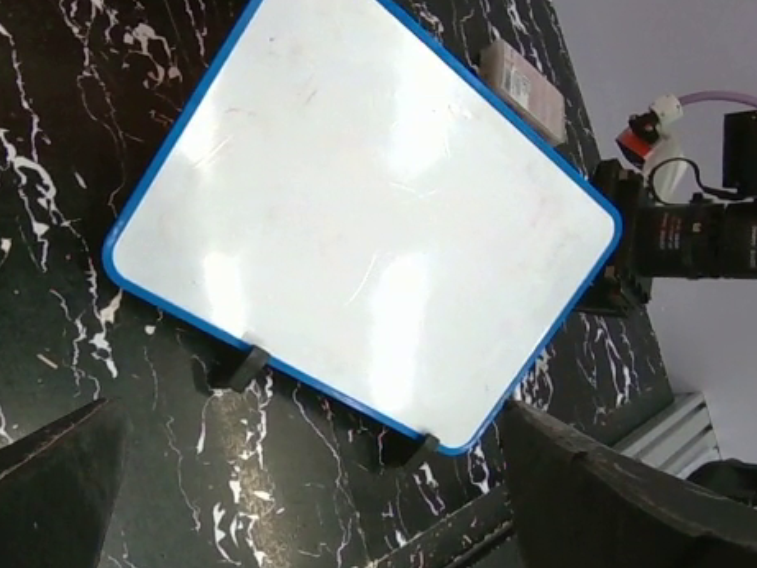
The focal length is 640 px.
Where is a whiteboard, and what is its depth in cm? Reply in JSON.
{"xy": [344, 210], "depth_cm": 37.7}
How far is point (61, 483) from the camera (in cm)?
11.2
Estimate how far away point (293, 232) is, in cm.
37.2
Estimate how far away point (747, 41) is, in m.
0.692
